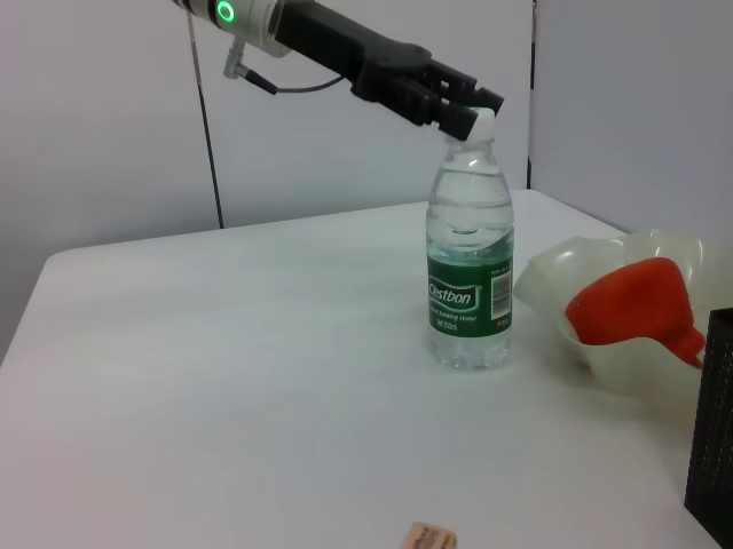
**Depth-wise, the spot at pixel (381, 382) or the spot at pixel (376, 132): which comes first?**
spot at pixel (381, 382)

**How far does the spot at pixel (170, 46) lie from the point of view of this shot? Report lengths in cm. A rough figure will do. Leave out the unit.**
77

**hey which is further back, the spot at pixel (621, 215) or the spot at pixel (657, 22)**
spot at pixel (621, 215)

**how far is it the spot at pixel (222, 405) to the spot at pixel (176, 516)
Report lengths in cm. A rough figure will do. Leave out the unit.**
11

